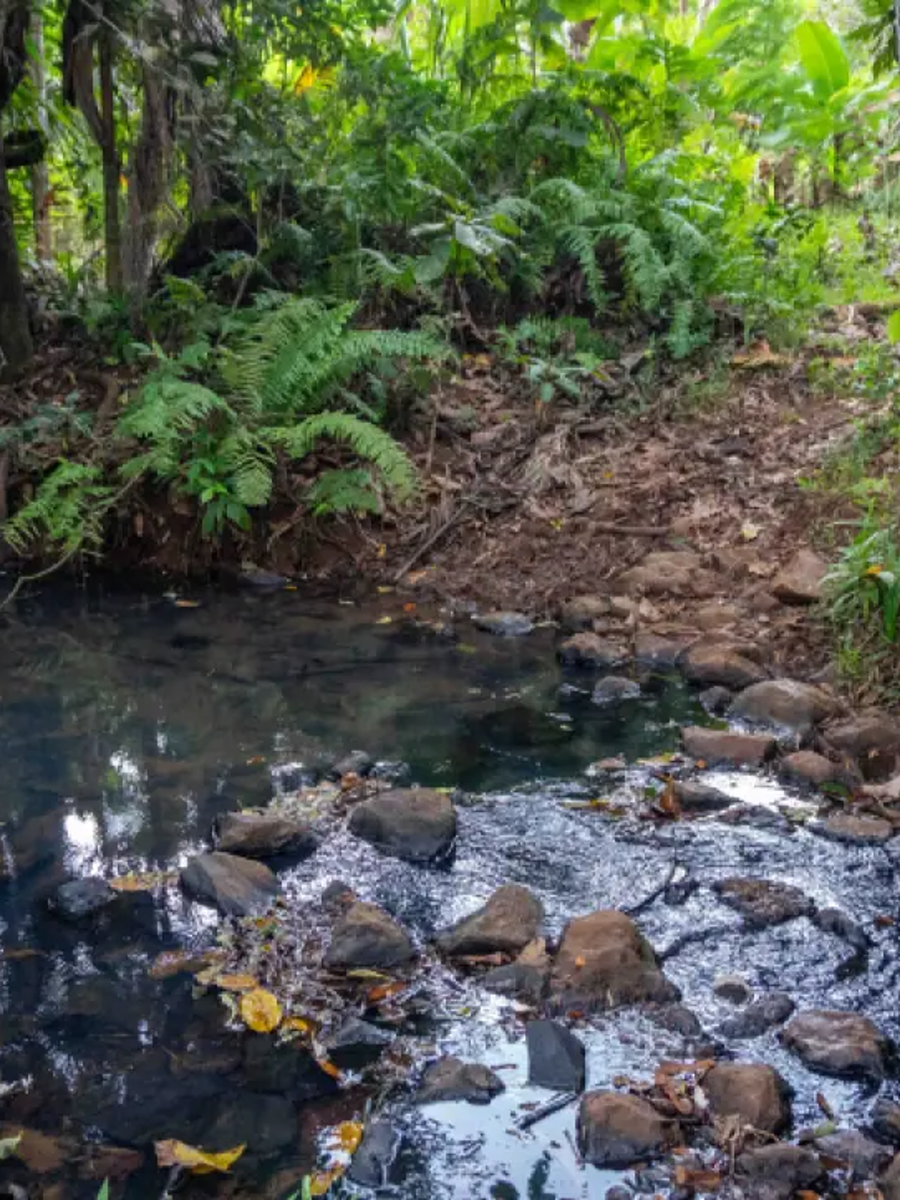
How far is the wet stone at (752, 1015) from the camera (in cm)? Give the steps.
Edges: (722, 1035), (791, 998)
Physical span ≈ 17.2 cm
Apparent span = √((791 − 722)² + (1035 − 998)²) = 78 px
Focal length ≈ 1210 px
Distance from the camera = focal length × physical span ÷ apparent span = 1210 × 17.2 ÷ 78 = 266.8 cm
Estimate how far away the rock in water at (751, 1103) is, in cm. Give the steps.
Edges: (704, 1096), (792, 1096)
Physical span ≈ 16.8 cm
Apparent span = 792 − 704 = 88 px
Distance from the camera = focal length × physical span ÷ apparent span = 1210 × 16.8 ÷ 88 = 231.0 cm
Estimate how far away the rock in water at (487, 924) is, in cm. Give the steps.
Edges: (446, 956), (530, 889)
Physical span ≈ 26.6 cm
Apparent span = √((530 − 446)² + (956 − 889)²) = 107 px
Distance from the camera = focal length × physical span ÷ apparent span = 1210 × 26.6 ÷ 107 = 300.8 cm
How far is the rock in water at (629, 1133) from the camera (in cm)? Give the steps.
Edges: (576, 1129), (669, 1129)
Physical span ≈ 17.5 cm
Apparent span = 669 − 576 = 93 px
Distance from the camera = focal length × physical span ÷ apparent span = 1210 × 17.5 ÷ 93 = 227.7 cm
